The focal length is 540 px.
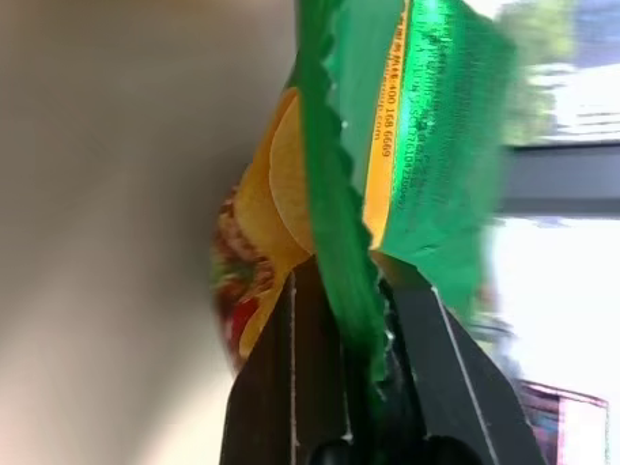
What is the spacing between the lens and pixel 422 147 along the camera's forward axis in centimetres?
13.0

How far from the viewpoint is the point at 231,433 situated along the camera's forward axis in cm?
5.9

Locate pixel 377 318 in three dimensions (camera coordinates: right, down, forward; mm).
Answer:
(8, 10, 64)

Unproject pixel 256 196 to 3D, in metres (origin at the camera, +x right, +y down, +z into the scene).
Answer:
(-0.011, -0.007, 0.106)

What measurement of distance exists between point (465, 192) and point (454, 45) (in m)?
0.038

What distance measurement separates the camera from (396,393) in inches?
2.41

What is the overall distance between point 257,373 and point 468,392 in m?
0.024

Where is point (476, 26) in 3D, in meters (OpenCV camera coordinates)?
(0.043, -0.053, 0.140)

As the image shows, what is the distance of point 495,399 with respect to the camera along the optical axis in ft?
0.200

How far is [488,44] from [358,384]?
0.370 feet

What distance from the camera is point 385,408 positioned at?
60 mm

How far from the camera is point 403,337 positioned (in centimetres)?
6.4

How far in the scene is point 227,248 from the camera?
0.371 feet

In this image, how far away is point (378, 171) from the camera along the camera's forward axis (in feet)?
0.355

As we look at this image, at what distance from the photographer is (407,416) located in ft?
0.198
